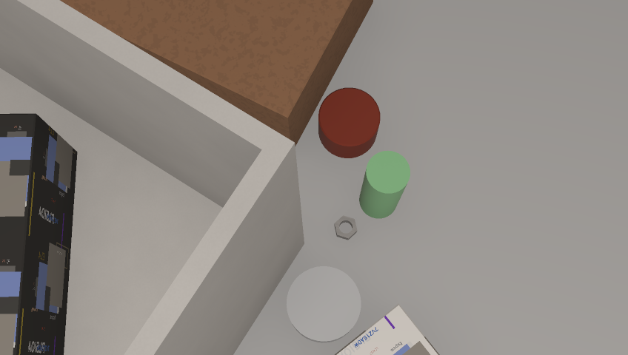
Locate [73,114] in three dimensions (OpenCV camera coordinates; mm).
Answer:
(-155, -41, 507)

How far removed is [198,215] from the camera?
0.49 metres

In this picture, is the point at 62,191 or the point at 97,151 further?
the point at 97,151

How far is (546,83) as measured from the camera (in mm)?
515

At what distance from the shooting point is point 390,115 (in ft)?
1.67

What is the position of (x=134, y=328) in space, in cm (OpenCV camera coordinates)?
(-10.8, 9.1, 47.4)

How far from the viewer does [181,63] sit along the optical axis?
1.446ft

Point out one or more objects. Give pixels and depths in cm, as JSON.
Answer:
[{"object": "cylinder", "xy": [348, 122], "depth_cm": 47.8}]

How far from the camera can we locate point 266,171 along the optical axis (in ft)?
0.90

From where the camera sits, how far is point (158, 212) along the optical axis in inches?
19.34

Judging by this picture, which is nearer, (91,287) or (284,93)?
(284,93)

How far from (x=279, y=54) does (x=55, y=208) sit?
15.9 cm

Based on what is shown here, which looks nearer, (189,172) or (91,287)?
(189,172)

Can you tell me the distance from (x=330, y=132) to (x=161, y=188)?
0.11m

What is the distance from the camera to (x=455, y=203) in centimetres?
49.5

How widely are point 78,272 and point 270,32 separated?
0.619 ft

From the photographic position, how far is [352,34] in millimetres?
511

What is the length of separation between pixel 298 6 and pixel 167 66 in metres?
0.18
